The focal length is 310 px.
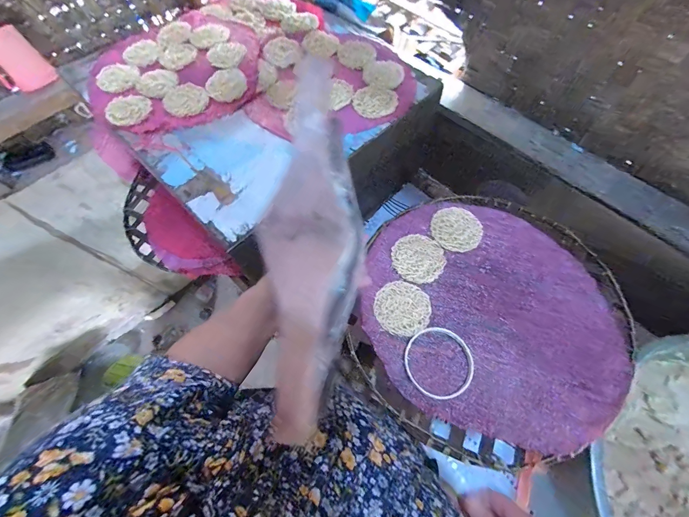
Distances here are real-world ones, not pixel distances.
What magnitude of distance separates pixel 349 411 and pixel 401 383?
0.10 meters

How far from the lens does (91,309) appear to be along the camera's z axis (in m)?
1.22

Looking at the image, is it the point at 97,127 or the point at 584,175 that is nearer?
the point at 584,175

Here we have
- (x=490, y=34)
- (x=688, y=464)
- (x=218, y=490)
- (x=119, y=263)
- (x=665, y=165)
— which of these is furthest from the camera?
(x=119, y=263)

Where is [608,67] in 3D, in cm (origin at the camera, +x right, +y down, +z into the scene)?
(50.5, -36.3, 58.8)

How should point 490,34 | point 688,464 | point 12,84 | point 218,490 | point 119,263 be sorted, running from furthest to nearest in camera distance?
point 119,263, point 12,84, point 490,34, point 688,464, point 218,490

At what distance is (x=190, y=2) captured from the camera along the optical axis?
0.91 meters

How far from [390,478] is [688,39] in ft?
2.56

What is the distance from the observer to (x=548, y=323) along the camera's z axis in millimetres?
432

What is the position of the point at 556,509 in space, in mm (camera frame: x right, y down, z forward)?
(340, 402, 491)

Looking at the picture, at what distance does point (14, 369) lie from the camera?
1113 mm

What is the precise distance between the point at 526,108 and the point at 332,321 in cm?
78.9

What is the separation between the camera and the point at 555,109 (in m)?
0.71

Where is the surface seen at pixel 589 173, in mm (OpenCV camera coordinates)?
(550, -189, 688)

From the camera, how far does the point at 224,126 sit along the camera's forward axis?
0.59 meters

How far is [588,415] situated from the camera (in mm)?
372

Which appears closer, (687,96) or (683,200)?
(687,96)

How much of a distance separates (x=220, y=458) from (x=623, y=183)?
878 millimetres

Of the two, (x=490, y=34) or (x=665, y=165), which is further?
(x=490, y=34)

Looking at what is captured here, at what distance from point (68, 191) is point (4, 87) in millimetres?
265

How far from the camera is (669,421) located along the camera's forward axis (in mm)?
464

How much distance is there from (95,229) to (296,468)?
3.675ft

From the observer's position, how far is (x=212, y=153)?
55.8 centimetres
